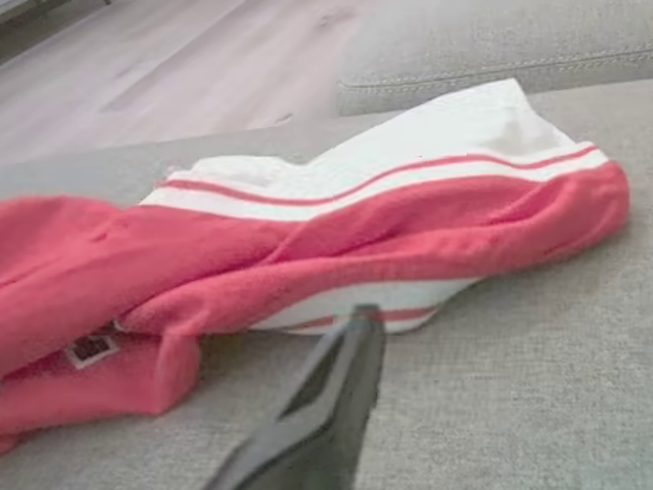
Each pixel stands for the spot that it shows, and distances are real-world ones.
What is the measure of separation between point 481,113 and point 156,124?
146.8 cm

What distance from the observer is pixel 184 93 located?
1787 mm

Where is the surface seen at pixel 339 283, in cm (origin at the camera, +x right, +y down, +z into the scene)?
(0.4, 1.2, 21.2)

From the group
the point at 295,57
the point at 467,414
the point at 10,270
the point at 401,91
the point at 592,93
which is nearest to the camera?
the point at 467,414

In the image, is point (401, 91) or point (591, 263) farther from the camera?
point (401, 91)

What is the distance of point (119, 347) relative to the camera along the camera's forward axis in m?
0.23

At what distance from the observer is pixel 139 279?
226 millimetres

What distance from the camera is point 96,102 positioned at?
75.23 inches

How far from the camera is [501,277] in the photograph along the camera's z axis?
0.22 m

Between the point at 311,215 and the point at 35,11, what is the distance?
10.560 feet

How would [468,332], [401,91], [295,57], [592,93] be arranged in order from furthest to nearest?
[295,57]
[401,91]
[592,93]
[468,332]

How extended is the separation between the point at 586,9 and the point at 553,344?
41.0 cm

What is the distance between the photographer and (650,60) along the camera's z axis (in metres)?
0.47

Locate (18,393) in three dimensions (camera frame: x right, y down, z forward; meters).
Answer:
(-0.090, 0.045, 0.234)

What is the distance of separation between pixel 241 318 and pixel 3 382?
75 millimetres

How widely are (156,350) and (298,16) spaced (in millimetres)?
2047

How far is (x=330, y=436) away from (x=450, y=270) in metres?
0.13

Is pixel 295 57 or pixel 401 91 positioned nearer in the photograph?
pixel 401 91

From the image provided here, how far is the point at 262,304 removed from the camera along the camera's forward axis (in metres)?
0.21

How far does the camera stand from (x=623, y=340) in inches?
7.12

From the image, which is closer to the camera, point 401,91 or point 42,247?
point 42,247

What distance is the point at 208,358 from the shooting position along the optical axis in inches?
9.47

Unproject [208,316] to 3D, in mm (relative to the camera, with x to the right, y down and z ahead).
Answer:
(-33, 21, 215)
